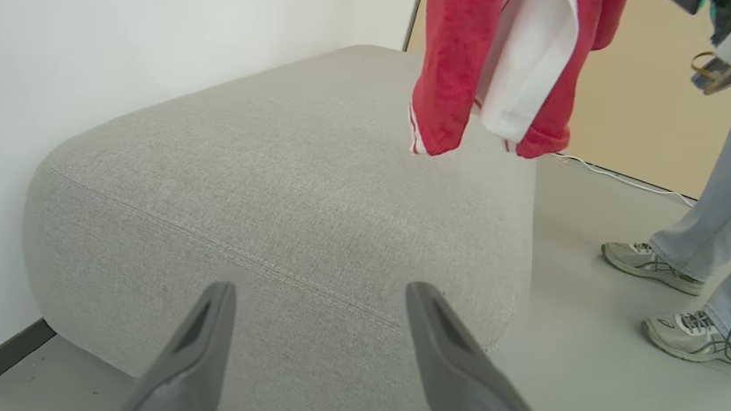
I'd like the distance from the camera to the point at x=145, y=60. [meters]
That's 0.583 meters.

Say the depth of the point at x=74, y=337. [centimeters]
About 47.3 centimeters.

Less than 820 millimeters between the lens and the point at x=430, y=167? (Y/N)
Y

